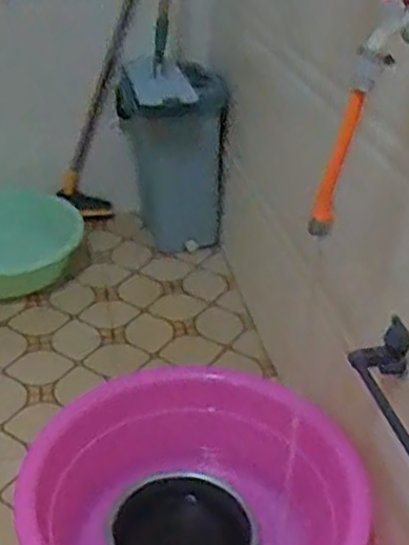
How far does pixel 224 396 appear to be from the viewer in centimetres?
107.3

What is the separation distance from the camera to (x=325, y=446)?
0.923 metres

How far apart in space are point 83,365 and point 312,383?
457 millimetres

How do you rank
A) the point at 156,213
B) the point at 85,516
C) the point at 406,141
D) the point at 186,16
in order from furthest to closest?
the point at 156,213, the point at 186,16, the point at 85,516, the point at 406,141

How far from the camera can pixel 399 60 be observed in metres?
0.731

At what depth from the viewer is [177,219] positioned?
5.179 feet

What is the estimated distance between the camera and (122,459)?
40.30 inches

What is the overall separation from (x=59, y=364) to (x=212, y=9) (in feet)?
2.548

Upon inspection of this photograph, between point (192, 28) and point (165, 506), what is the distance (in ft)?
3.077

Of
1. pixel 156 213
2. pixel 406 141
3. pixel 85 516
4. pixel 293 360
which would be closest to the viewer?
pixel 406 141

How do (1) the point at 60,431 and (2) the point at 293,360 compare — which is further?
(2) the point at 293,360

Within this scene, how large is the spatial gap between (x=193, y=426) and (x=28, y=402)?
32.8 centimetres

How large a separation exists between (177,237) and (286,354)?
490 mm

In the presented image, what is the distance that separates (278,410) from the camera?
1.067m

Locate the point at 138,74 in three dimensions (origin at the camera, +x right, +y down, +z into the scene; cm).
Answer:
(-13.4, -39.8, 141.4)

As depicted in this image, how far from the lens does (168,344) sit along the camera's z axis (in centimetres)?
135.8

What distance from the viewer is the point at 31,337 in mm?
1354

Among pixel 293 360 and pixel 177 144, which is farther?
pixel 177 144

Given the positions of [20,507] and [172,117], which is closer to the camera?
[20,507]

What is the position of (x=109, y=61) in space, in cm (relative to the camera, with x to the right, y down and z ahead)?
(-18.7, -41.6, 138.6)

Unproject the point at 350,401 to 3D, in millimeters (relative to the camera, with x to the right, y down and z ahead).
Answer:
(202, 179, 971)

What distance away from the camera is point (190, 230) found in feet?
5.213

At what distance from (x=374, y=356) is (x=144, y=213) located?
875 mm
